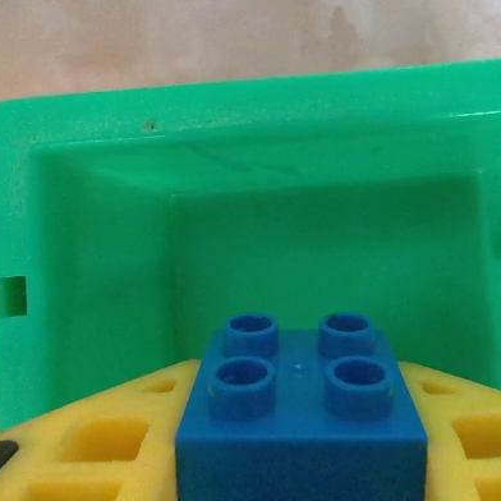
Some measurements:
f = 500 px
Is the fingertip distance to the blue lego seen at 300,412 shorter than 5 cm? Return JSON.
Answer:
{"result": true}
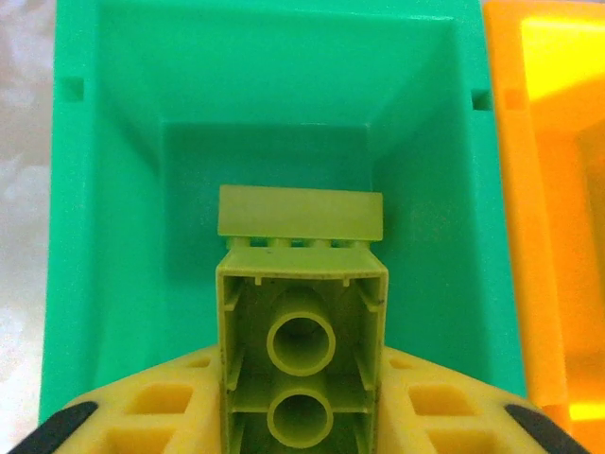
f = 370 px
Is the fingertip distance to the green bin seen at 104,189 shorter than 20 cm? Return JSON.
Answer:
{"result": true}
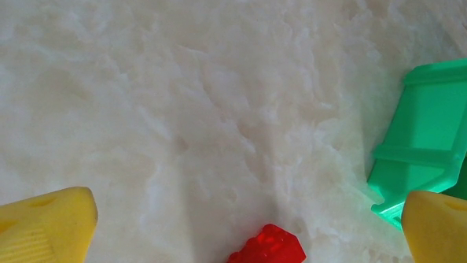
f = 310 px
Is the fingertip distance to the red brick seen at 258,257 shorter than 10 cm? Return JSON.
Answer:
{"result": false}
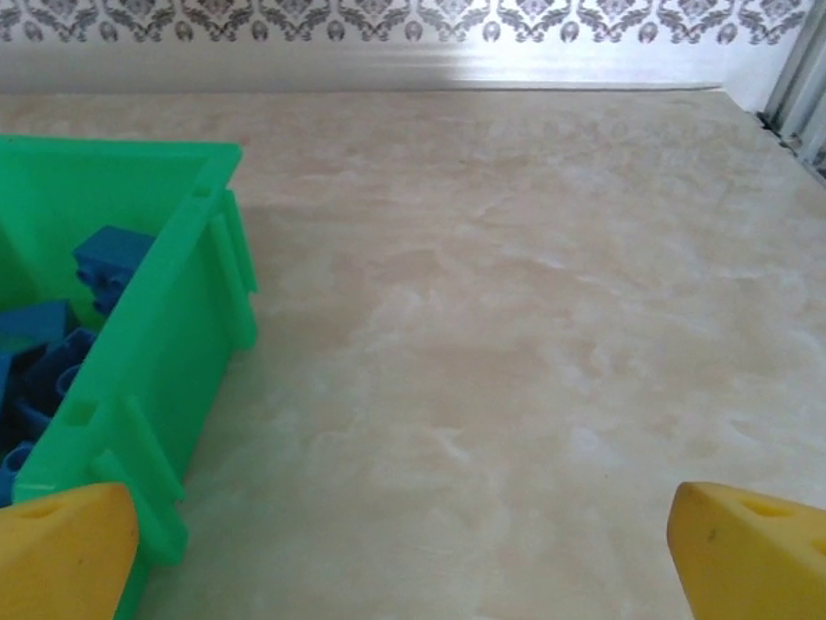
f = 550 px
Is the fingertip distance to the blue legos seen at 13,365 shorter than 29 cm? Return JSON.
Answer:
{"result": true}
